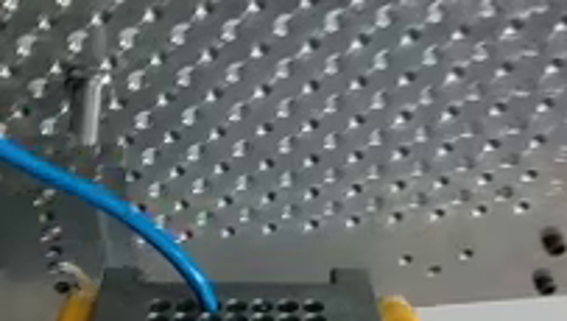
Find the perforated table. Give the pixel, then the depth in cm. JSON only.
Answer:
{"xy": [414, 48], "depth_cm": 33.5}

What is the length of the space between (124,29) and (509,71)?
15.4 cm

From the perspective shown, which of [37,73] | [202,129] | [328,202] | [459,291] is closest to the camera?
[37,73]

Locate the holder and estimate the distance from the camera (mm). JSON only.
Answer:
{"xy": [9, 216], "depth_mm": 369}

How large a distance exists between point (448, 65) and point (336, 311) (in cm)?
23.4

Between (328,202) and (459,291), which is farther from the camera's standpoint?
(459,291)

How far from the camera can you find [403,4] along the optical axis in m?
0.322

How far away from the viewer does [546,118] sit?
0.364 m

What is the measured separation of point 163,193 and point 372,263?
111 millimetres

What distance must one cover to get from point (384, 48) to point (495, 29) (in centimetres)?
4.3

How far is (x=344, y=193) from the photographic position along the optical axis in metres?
0.379

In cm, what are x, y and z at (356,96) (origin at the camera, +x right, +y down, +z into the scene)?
(2.9, -2.6, 34.6)

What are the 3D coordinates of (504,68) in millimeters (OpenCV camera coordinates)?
(88, -37, 348)

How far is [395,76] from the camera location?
342 mm

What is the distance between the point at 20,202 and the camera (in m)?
0.364

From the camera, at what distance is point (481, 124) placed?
362 mm

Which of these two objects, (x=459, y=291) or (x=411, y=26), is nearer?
(x=411, y=26)

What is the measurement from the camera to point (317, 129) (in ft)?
1.165

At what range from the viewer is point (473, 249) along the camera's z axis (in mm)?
411
